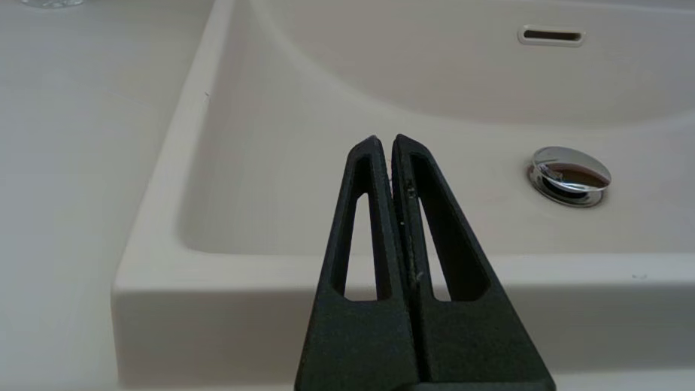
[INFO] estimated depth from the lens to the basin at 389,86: 17.8 in
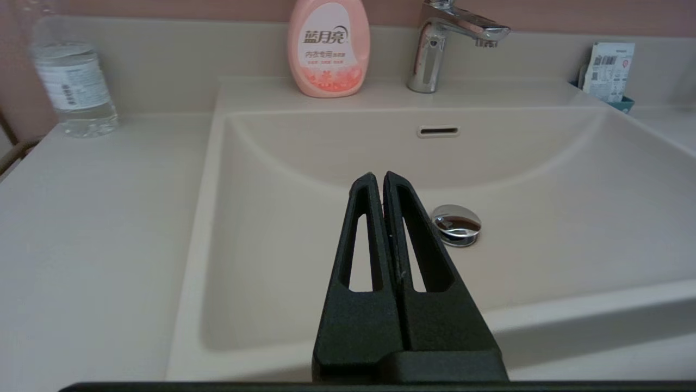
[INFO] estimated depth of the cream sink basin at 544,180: 21.4 in
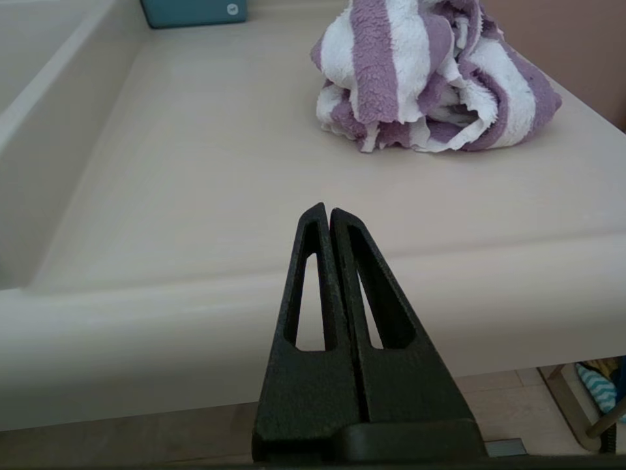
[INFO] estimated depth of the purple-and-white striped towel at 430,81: 9.7 in
